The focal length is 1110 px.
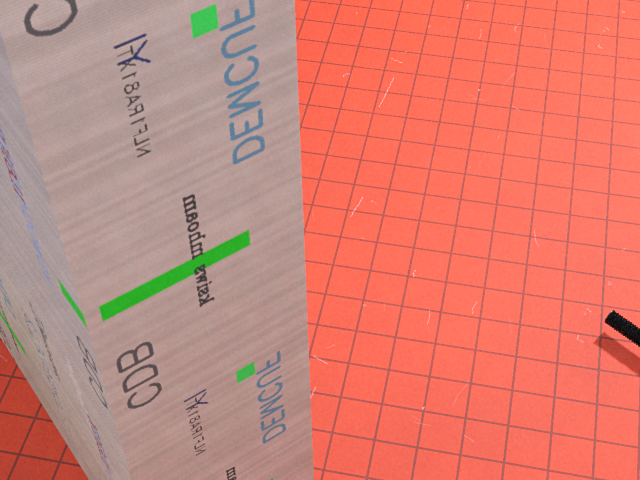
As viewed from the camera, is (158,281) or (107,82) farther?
(158,281)

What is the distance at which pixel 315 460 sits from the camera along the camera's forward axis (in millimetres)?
375

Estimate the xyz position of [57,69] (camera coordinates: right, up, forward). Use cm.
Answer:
(-4.4, 2.8, 18.4)

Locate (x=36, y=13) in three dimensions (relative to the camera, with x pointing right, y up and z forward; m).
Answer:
(-0.045, 0.036, 0.175)

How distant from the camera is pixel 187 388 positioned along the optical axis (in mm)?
268

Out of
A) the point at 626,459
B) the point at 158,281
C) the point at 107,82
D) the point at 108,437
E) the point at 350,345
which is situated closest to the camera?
the point at 107,82

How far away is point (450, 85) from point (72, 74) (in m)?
0.332

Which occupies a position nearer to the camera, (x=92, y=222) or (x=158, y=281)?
(x=92, y=222)

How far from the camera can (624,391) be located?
392 mm

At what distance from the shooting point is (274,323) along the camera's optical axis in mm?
273

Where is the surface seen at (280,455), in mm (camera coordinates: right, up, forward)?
(-11, -62, 319)

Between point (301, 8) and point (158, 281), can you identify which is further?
point (301, 8)

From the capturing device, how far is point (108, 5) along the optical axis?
0.596 feet

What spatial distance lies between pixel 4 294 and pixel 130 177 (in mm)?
140

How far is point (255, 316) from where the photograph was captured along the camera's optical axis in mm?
266

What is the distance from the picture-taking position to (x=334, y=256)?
435mm

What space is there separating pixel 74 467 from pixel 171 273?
164 millimetres

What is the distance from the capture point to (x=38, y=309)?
0.284m

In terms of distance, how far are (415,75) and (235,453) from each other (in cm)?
25.1

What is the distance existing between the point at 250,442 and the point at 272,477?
0.086 feet

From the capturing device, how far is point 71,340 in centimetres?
25.9

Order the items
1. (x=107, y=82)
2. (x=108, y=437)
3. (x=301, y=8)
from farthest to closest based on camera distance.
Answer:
(x=301, y=8) > (x=108, y=437) > (x=107, y=82)

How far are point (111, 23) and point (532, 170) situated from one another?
0.306 metres
